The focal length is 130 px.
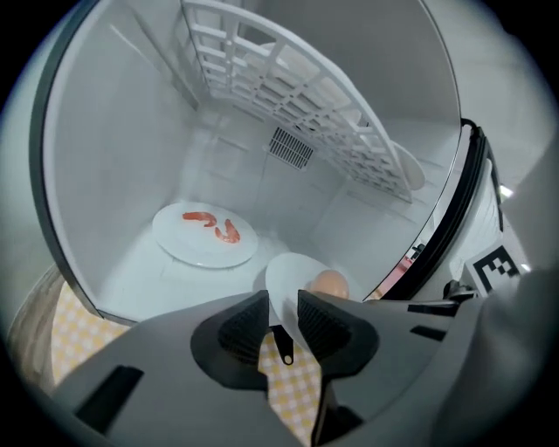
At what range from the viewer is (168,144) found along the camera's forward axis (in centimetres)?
11.2

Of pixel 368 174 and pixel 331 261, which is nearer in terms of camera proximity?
pixel 368 174

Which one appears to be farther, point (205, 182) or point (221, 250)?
point (205, 182)

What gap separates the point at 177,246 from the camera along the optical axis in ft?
0.42

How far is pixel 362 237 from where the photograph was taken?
0.25 metres

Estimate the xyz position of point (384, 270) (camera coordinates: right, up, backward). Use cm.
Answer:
(19.3, -8.6, -20.0)

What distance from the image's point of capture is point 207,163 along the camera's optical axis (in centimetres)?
19.8

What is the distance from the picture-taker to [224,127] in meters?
0.18

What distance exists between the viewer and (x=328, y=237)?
32.1cm

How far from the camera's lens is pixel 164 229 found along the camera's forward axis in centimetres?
13.3

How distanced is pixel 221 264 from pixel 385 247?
10.80 inches

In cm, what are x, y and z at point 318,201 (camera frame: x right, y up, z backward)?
(9.3, 5.6, -31.5)

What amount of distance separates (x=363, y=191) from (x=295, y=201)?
0.16 m

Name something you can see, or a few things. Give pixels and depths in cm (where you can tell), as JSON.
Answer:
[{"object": "food", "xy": [329, 284], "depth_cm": 13.4}, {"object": "wire shelf", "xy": [288, 96]}]

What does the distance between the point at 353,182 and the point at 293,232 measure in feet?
0.65

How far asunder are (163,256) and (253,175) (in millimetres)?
193

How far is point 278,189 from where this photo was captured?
26.8 centimetres

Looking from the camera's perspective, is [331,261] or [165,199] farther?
[331,261]
